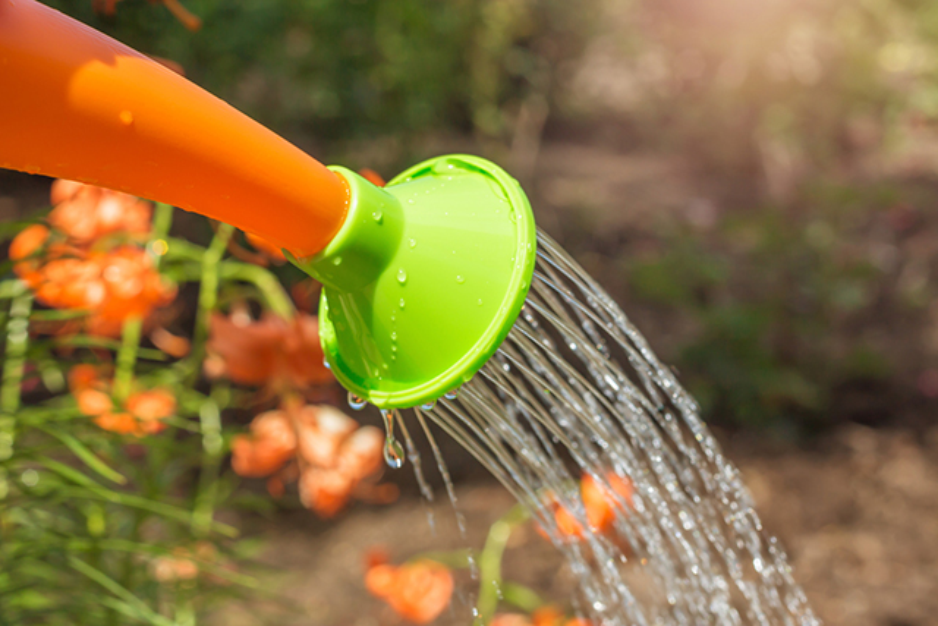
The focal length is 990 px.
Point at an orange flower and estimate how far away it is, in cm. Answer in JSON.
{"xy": [98, 285], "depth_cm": 42.9}
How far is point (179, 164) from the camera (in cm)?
25.1
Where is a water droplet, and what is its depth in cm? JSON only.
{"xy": [392, 442], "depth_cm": 33.0}
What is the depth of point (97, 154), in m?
0.24
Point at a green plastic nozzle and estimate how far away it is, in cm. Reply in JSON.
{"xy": [424, 279], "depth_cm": 28.6}
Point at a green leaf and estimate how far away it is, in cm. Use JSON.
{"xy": [88, 456], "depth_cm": 40.1}
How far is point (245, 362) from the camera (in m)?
0.45
